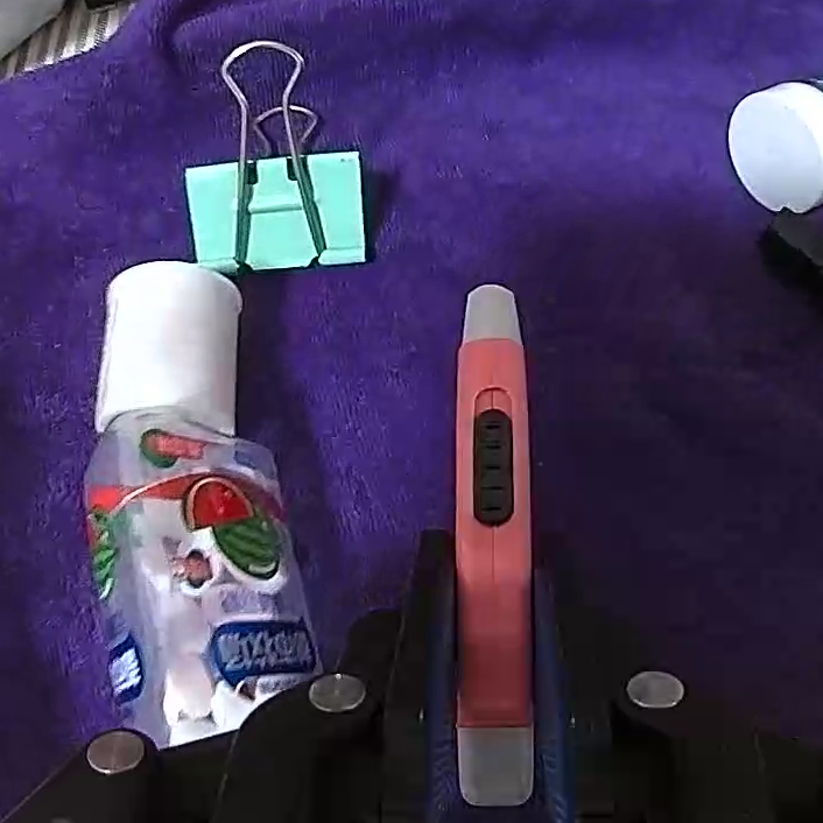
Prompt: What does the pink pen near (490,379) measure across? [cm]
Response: About 1.2 cm.

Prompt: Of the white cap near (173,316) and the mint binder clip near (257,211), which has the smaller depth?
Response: The white cap.

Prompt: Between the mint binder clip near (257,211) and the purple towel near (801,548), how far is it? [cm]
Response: About 14.7 cm.

